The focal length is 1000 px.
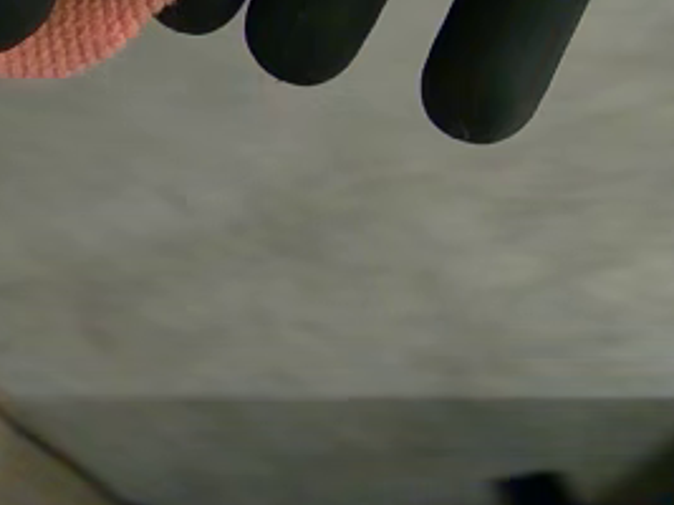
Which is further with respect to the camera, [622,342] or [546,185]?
[622,342]

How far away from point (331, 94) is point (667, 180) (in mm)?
297

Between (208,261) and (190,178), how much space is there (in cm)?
11.9

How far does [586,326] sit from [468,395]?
0.546 feet

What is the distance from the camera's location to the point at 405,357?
1106 mm

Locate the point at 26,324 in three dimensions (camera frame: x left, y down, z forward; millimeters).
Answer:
(346, 82, 1096)

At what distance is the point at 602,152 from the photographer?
0.87m

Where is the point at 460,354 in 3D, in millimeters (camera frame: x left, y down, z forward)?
(-125, 104, 1100)

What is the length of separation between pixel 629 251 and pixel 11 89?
0.58 meters

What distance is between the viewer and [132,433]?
1.26 meters

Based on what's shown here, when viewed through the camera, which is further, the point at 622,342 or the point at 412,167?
the point at 622,342

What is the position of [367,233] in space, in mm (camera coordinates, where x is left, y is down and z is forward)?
(-26, -19, 959)

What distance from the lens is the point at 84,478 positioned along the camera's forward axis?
1.35 m

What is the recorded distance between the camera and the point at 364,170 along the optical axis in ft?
2.94

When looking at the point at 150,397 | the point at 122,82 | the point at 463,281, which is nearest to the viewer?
the point at 122,82

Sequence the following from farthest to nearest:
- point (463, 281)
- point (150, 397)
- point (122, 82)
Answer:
1. point (150, 397)
2. point (463, 281)
3. point (122, 82)

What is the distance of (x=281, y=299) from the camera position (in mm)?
1042

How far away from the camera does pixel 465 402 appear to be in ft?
3.83

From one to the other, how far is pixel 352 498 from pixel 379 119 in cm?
65.6

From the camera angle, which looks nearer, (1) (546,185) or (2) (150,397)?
(1) (546,185)

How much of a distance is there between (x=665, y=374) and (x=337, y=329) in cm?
33.8

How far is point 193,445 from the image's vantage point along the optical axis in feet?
4.18

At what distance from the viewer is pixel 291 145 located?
874mm
